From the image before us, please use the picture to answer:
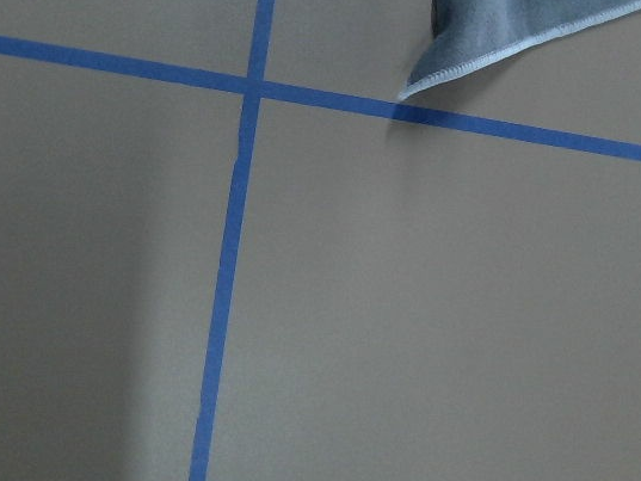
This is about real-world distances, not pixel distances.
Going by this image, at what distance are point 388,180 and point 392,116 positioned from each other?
4.0 cm

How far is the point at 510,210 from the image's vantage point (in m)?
0.353

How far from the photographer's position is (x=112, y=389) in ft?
1.075

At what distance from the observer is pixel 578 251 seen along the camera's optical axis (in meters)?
0.361

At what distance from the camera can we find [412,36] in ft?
1.107

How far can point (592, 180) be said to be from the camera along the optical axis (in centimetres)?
35.8

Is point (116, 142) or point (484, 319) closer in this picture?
point (116, 142)

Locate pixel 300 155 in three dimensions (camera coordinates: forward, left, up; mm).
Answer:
(333, 12, 51)

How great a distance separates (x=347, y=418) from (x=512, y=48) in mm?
247

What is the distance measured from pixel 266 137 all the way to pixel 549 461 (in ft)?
0.911

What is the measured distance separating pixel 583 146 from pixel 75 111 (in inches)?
12.33

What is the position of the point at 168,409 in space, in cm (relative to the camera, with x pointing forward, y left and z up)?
(33.3, 9.1, -10.1)

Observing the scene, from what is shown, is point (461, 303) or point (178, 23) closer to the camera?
point (178, 23)

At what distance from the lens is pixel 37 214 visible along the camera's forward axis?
31.5 centimetres

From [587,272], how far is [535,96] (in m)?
0.120

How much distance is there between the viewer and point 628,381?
371mm

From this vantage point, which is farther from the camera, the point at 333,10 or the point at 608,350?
the point at 608,350

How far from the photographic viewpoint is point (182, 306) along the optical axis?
33.0 centimetres

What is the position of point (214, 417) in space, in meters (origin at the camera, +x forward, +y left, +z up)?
(0.337, 0.064, -0.107)

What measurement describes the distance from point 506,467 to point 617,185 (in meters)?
0.197

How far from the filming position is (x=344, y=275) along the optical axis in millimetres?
342
